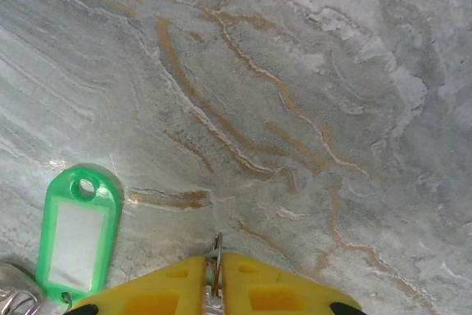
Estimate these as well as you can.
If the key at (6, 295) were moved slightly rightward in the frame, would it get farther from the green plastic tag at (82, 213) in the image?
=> No.
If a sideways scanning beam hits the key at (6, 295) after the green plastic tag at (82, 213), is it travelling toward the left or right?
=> Left.
